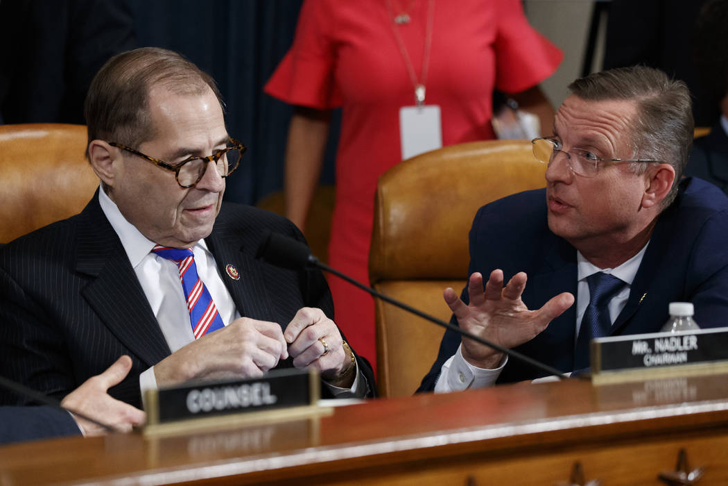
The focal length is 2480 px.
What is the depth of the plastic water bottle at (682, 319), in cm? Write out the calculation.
Edges: (661, 329), (699, 329)
Physical size parallel to the image plane: about 4.3 cm
Apparent size = 699 - 661 = 38 px
Depth = focal length * physical size / apparent size = 2480 * 4.3 / 38 = 280.6 cm
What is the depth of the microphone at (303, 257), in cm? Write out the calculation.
Edges: (257, 251), (568, 375)
Physical size parallel to the image plane: about 35.9 cm
Apparent size = sqrt((568 - 257)^2 + (375 - 251)^2) = 335 px
Depth = focal length * physical size / apparent size = 2480 * 35.9 / 335 = 265.8 cm
